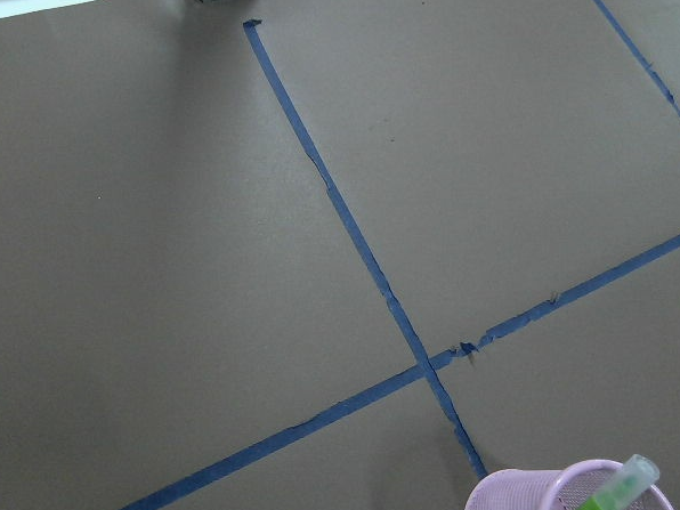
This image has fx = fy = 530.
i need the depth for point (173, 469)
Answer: Close to 0.332 m.
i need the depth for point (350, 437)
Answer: Close to 0.363 m.
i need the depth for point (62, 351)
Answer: Close to 0.344 m.
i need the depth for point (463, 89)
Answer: Close to 0.507 m.
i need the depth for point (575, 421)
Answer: Close to 0.403 m.
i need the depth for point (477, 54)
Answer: Close to 0.528 m.
